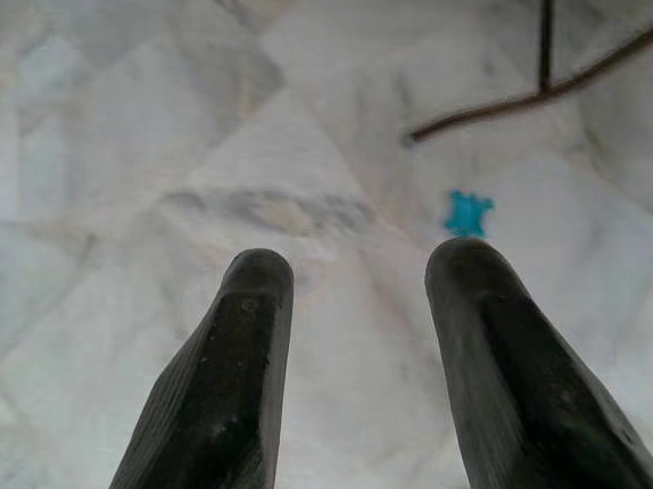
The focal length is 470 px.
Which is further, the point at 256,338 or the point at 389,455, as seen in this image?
the point at 389,455

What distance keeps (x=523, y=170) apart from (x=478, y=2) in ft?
1.192

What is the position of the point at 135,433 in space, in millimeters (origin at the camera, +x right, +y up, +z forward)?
(-25, -25, 60)

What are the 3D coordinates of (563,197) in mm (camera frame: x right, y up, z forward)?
(414, 83, 794)

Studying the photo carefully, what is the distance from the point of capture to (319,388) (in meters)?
0.688

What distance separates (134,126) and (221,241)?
0.990 feet

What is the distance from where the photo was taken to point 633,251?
757 millimetres

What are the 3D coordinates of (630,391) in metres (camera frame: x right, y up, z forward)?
(0.435, -0.211, 0.645)

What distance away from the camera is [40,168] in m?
0.869

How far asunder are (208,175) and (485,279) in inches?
31.42

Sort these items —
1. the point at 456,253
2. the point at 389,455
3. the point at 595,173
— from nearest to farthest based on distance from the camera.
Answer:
1. the point at 456,253
2. the point at 389,455
3. the point at 595,173

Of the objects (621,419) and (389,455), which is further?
(389,455)

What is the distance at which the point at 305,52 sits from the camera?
89.4 cm

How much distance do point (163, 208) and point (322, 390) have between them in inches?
16.77

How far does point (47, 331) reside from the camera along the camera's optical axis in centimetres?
77.6

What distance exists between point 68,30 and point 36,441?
0.813m

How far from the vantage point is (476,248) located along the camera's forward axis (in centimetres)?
9.3

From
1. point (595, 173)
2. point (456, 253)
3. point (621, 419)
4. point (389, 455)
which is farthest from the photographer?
point (595, 173)

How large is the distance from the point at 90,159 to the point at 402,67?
61.7 cm

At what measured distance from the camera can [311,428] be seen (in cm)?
67.1

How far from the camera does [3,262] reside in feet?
2.715

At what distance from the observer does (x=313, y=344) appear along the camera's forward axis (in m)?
0.711
